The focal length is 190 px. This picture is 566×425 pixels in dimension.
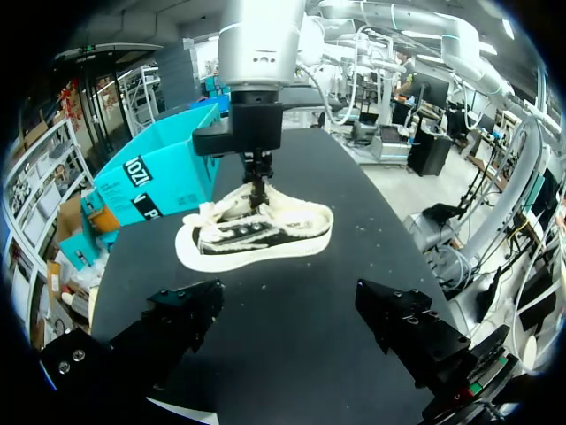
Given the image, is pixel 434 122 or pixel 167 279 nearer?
pixel 167 279

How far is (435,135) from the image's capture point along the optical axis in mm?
1392

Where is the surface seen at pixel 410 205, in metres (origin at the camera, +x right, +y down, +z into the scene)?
(1.103, -0.110, 1.433)

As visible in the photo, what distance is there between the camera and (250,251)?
26.1 centimetres

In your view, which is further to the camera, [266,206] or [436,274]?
[436,274]

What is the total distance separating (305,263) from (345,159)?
1.177ft

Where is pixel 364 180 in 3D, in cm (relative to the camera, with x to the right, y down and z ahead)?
(19.3, -9.6, 44.2)

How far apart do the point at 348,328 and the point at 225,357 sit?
0.169 meters

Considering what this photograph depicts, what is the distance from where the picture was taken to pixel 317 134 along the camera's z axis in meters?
0.659

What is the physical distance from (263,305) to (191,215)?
0.174m

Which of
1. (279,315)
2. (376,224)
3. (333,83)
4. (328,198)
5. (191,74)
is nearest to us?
(279,315)

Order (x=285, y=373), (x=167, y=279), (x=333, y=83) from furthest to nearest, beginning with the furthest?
1. (x=333, y=83)
2. (x=167, y=279)
3. (x=285, y=373)

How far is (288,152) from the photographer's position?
546 mm

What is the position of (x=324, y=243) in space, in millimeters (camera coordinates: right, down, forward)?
(57, 42, 297)

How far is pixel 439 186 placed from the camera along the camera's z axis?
5.467 feet

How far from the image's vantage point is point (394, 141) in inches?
66.12

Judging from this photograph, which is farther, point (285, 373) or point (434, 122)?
point (434, 122)

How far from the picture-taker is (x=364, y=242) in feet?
1.013

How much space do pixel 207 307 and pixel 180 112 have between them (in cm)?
159.8

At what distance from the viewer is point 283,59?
14.8 cm

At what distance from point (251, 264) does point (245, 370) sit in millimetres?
166

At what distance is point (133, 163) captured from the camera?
262mm

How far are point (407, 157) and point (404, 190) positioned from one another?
56.1 cm
